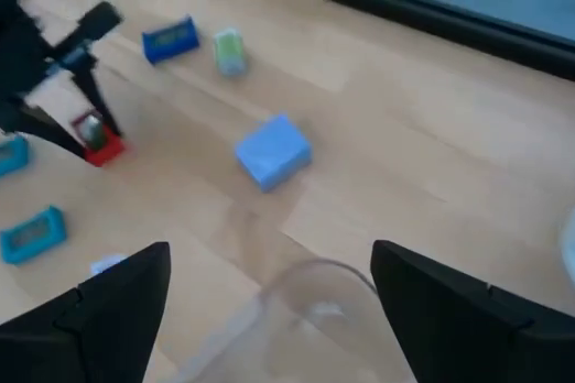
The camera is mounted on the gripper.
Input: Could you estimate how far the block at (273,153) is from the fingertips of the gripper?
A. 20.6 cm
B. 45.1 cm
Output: A
